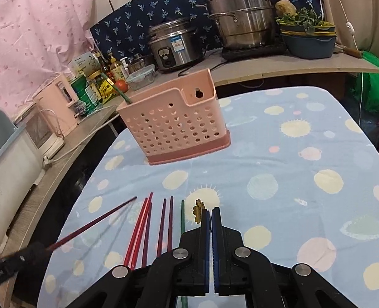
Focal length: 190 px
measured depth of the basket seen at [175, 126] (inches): 14.0
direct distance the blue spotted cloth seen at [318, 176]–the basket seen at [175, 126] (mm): 260
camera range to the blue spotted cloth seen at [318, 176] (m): 0.241
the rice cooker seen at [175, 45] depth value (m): 0.812
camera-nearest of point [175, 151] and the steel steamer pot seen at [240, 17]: point [175, 151]
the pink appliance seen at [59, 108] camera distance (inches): 26.7
